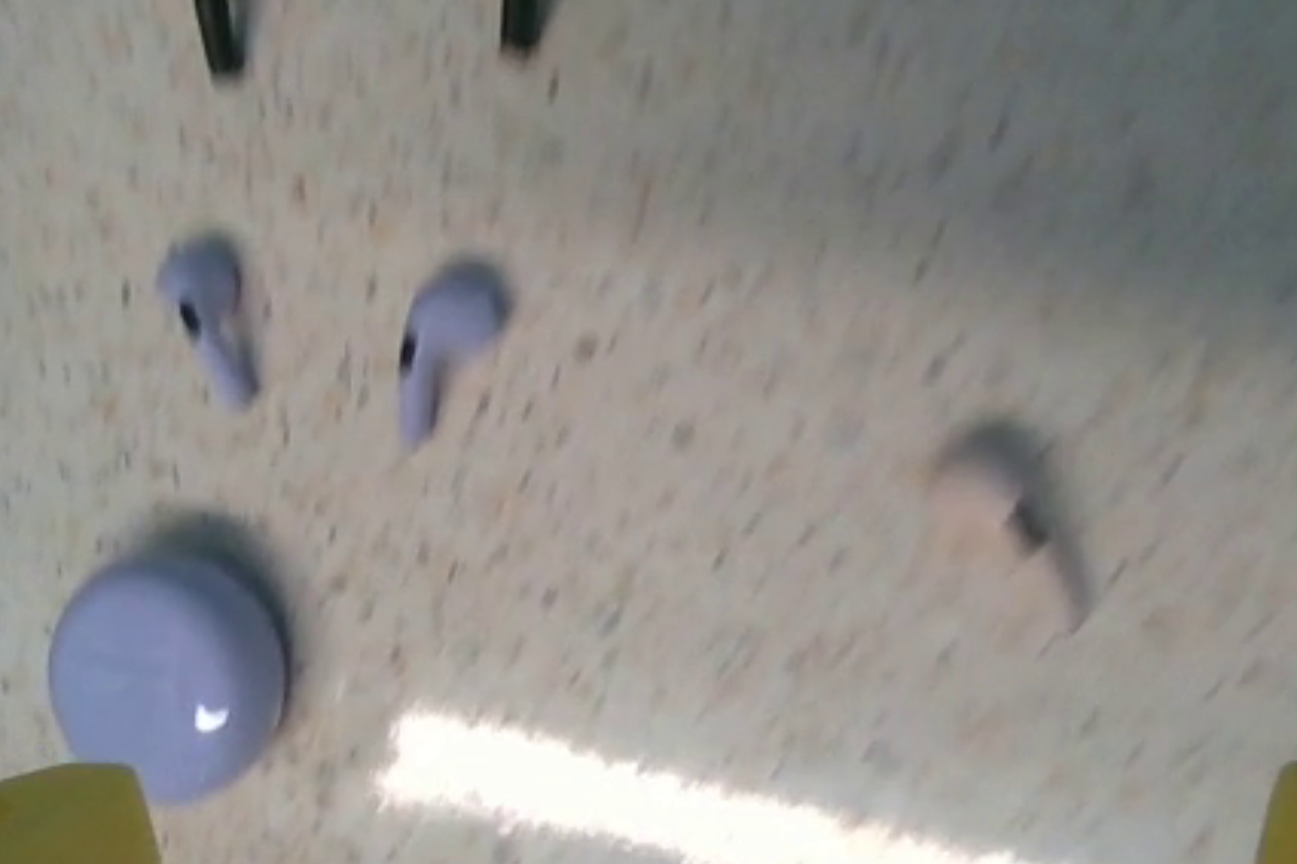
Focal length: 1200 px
Depth estimate for the lilac case, please. Roughly is fine.
227 millimetres

How wide is the lilac case, for grasping purposes? Roughly is fine.
48 millimetres

